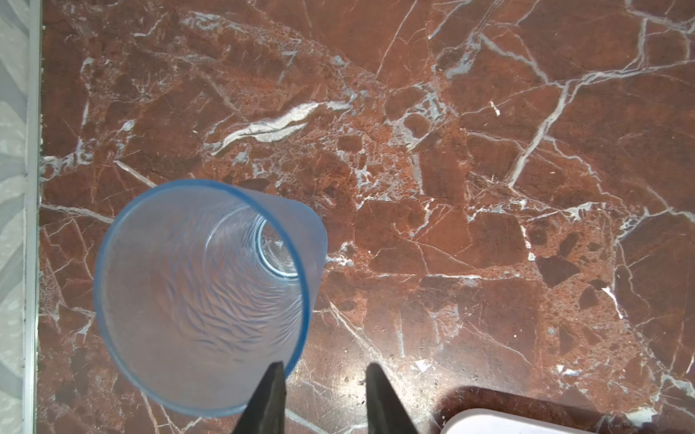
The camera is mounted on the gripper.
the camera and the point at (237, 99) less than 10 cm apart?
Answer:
No
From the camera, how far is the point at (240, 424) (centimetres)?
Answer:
6.4 cm
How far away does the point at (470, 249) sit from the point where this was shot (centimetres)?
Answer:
23.0 cm
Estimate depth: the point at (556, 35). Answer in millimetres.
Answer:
218 mm
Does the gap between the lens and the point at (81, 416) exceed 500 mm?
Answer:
No
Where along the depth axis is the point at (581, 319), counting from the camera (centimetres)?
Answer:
23.1 cm
